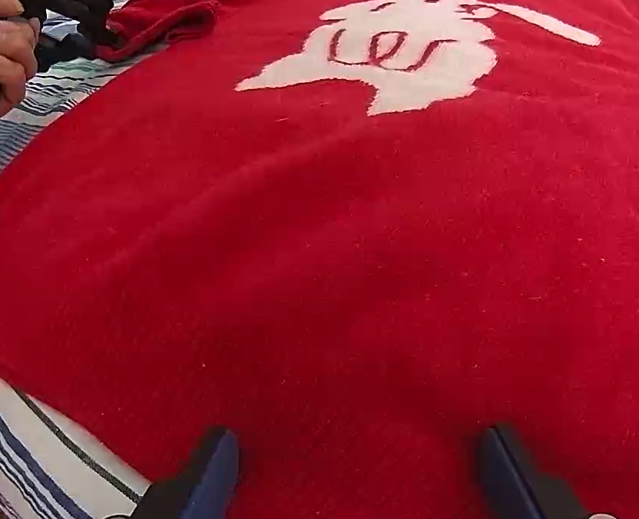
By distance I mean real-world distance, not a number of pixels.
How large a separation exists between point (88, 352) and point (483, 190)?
0.132 m

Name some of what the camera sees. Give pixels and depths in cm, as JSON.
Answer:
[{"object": "red knitted sweater", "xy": [388, 213], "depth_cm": 13.3}, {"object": "white dog motif", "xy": [394, 53], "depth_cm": 22.5}]

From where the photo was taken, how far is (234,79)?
232 mm

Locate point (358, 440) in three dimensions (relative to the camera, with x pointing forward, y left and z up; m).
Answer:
(0.102, -0.009, -0.041)

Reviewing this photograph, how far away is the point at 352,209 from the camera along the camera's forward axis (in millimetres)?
137

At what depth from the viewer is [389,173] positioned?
14.4 centimetres

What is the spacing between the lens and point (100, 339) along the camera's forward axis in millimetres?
134

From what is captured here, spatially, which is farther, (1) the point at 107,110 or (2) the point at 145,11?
(2) the point at 145,11

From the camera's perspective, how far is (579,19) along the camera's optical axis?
0.253 m

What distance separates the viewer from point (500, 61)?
0.209 meters

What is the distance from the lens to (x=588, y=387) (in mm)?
97

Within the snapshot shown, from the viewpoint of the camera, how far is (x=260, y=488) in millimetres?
102

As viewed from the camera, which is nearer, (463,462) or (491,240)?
(463,462)

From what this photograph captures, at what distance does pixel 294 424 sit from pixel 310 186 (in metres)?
0.073

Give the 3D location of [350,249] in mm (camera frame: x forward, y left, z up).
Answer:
(126, -8, 3)

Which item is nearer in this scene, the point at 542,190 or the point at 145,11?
the point at 542,190

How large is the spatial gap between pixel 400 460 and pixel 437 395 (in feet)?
0.057

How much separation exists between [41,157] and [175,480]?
212 mm
